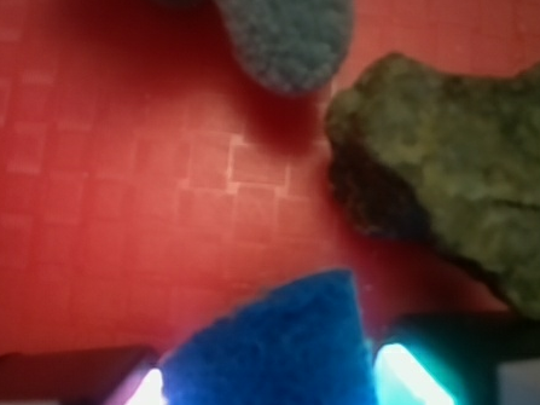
Prompt: What's the camera's distance to the spot at pixel <131, 215>, in cm?
Response: 6.1

Prompt: Let me know the depth of the spot at pixel <233, 220>. (in cm)
Response: 6.0

Prompt: how far away is the spot at pixel <187, 169> from the camera in this shot
(in cm)
Response: 6.2

Prompt: How far does the camera sit from the spot at pixel <294, 185>, in cm?
Response: 6.1

Prompt: distance the spot at pixel <294, 185> and the spot at pixel <131, 215>
(in cm)
Response: 2.5

Prompt: What's the distance from my viewpoint to the spot at pixel <23, 156>, in cm?
Response: 6.3

